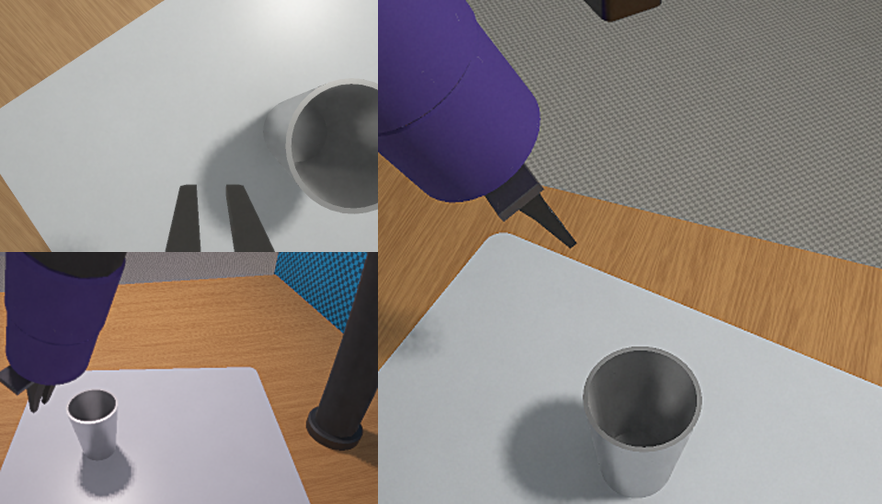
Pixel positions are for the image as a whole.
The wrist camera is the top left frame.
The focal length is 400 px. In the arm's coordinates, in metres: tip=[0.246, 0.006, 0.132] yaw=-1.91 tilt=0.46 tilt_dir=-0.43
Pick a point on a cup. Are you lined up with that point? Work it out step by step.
Cup: pixel (345, 144)
Where the gripper would land: (186, 141)
Gap right in the image ≈ 0.108 m
Gap up in the image ≈ -0.001 m
Image right, in the arm's axes = (cos(yaw), sin(yaw)) = (cos(-1.91), sin(-1.91)) = (-0.333, -0.943)
Image up, in the arm's axes = (-sin(yaw), cos(yaw)) = (0.943, -0.333)
Move = gap right × image right + gap up × image up = 0.108 × (-0.333, -0.943) + (-0.001) × (0.943, -0.333) = (-0.037, -0.102) m
Goal = tip + move = (0.246, 0.006) + (-0.037, -0.102) = (0.209, -0.096) m
Length of the move = √((-0.037)² + (-0.102)²) = 0.109 m
Lined up (within 0.02 m)? 0.109 ≥ 0.02, so no
